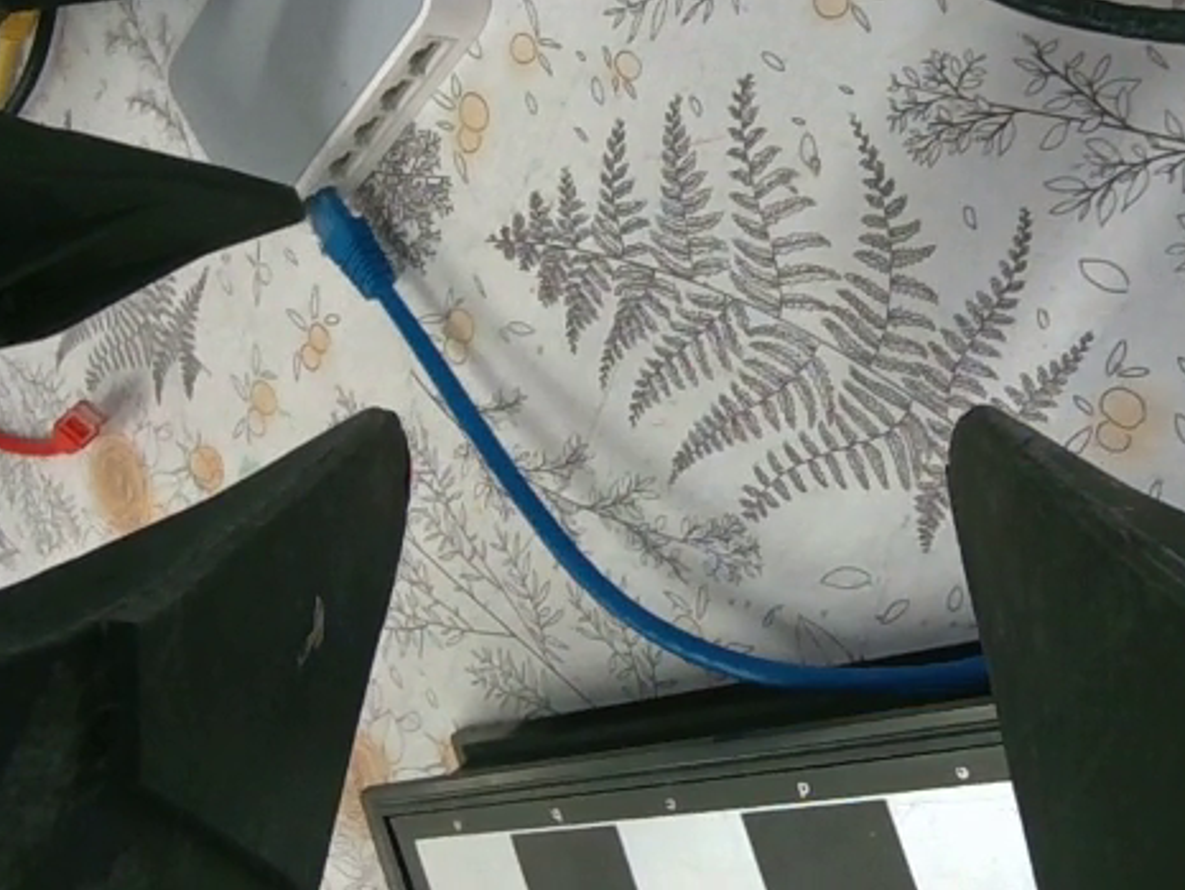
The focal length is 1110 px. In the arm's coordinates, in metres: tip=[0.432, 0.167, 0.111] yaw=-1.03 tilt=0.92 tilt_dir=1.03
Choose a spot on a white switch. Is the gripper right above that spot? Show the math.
White switch: pixel (322, 42)
Where the gripper would land: (943, 335)
Offset right in the image ≈ -0.165 m
Offset up in the image ≈ 0.072 m
Image right, in the arm's axes = (cos(yaw), sin(yaw)) = (cos(-1.03), sin(-1.03)) = (0.515, -0.857)
Image up, in the arm's axes = (-sin(yaw), cos(yaw)) = (0.857, 0.515)
Move = offset right × image right + offset up × image up = -0.165 × (0.515, -0.857) + 0.072 × (0.857, 0.515) = (-0.023, 0.178) m
New position = tip + move = (0.432, 0.167) + (-0.023, 0.178) = (0.409, 0.345) m
Length of the move = √((-0.023)² + 0.178²) = 0.179 m
Lined up (within 0.02 m)? 0.179 ≥ 0.02, so no
